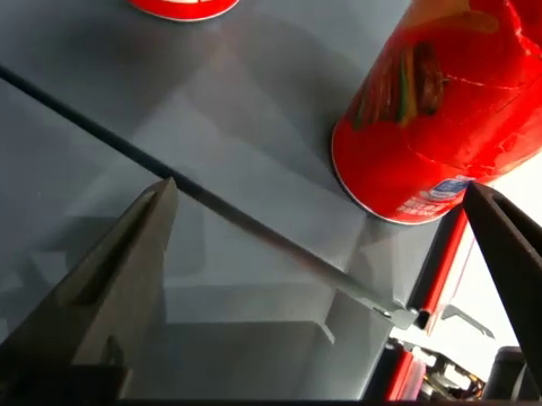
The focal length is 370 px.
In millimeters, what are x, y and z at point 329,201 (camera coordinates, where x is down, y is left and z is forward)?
(-1, -27, 170)

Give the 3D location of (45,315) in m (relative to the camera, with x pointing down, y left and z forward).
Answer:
(0.022, 0.044, 0.076)

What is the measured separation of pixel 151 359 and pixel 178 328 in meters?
0.014

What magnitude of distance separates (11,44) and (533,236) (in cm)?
22.7

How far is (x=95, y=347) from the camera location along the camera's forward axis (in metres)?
0.075

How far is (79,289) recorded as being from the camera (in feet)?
0.270

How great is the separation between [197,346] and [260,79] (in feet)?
0.426

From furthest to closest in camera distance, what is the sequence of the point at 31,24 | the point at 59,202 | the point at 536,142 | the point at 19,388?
the point at 31,24 → the point at 59,202 → the point at 536,142 → the point at 19,388

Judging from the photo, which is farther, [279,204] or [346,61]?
[346,61]

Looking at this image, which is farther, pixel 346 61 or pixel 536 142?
pixel 346 61

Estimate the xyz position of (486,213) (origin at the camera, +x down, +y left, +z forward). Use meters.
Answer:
(0.003, -0.065, 0.108)

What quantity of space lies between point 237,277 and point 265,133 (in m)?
0.071

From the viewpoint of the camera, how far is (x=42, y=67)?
0.181 m

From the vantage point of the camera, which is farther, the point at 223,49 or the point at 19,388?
the point at 223,49

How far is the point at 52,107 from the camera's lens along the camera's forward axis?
0.579ft

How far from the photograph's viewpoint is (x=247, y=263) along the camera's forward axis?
157mm

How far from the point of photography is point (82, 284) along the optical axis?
8.3 centimetres

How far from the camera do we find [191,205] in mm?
164

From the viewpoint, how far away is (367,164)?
152 millimetres

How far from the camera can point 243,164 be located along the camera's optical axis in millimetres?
173

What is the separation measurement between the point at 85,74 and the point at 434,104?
15.7 centimetres

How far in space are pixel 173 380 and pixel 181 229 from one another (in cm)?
5.8

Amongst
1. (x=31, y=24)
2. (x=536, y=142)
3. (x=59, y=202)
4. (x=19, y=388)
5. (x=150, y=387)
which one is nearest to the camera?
(x=19, y=388)
